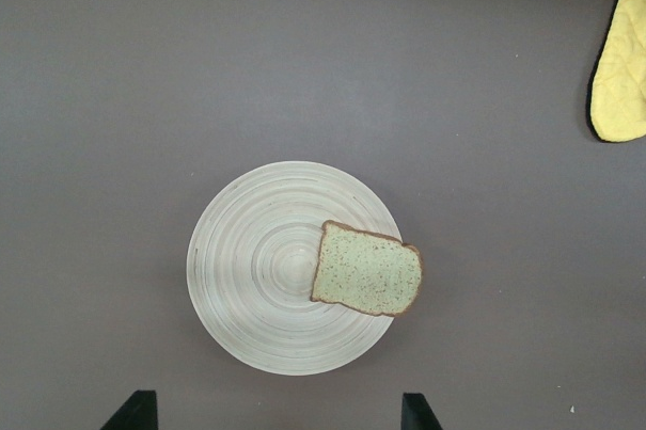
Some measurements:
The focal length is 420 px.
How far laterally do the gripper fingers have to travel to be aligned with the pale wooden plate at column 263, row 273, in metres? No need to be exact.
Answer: left 0.05 m
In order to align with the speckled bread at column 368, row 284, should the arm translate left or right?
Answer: right
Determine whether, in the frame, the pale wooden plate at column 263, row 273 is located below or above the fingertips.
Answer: above
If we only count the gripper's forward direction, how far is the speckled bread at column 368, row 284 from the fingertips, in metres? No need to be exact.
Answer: 0.39 m
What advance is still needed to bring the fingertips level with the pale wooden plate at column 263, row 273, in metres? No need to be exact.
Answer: 0.43 m
